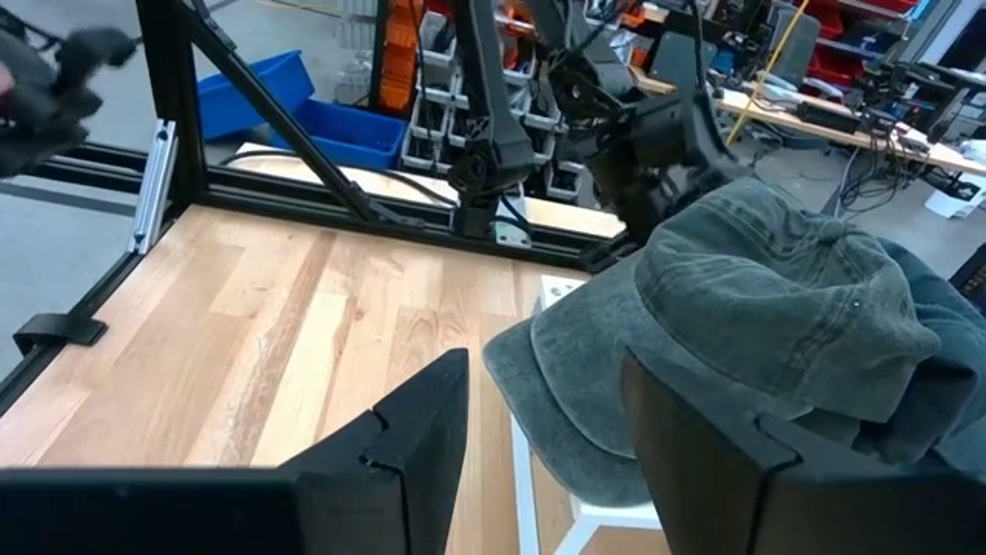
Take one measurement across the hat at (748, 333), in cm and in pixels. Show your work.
Physical size ≈ 20.3 cm
Opposite edges: (537, 453), (886, 256)
Apparent size = √((886 − 537)² + (453 − 256)²) = 401 px
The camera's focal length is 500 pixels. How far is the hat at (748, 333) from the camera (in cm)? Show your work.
Distance = focal length × physical size ÷ apparent size = 500 × 20.3 ÷ 401 = 25.3 cm
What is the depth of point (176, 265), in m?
0.536
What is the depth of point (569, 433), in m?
0.282
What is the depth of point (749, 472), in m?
0.060
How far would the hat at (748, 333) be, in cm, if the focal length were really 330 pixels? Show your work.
Distance = focal length × physical size ÷ apparent size = 330 × 20.3 ÷ 401 = 16.7 cm
